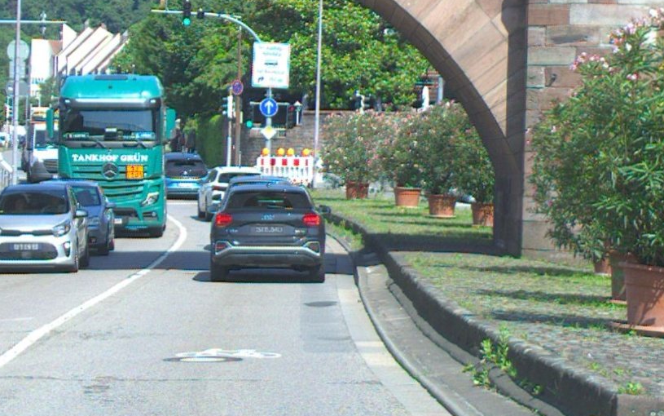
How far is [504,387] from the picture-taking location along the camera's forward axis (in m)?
21.4

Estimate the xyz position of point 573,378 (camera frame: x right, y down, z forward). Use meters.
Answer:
(1.65, 1.15, 19.19)

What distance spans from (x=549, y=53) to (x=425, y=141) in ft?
107

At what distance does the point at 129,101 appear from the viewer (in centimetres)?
6397

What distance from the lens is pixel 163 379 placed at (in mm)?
22678

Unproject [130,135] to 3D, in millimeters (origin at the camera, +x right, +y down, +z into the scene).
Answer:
(-4592, -1632, 63606)

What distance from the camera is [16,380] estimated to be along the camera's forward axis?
22.4 metres

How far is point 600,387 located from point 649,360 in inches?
67.0

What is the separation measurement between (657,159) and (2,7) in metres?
27.8

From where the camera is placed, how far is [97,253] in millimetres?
46342

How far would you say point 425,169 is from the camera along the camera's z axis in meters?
76.0

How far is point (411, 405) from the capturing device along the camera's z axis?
20661 mm

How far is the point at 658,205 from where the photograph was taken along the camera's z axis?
2378 cm

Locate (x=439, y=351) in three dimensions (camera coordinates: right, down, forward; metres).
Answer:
(0.99, 1.31, 25.74)

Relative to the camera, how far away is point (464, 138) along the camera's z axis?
62977mm
